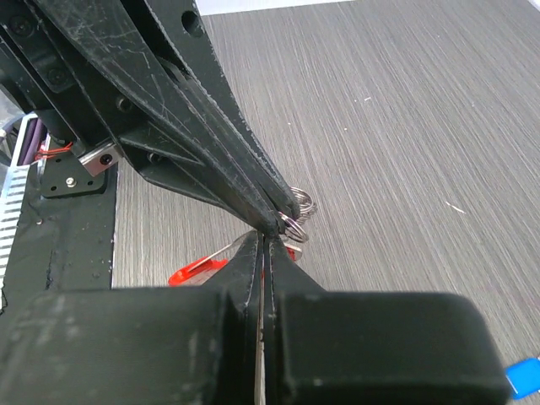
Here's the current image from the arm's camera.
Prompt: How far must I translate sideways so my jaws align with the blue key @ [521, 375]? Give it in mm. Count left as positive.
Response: -216

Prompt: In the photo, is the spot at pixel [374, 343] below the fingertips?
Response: yes

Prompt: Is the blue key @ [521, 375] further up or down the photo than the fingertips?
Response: down

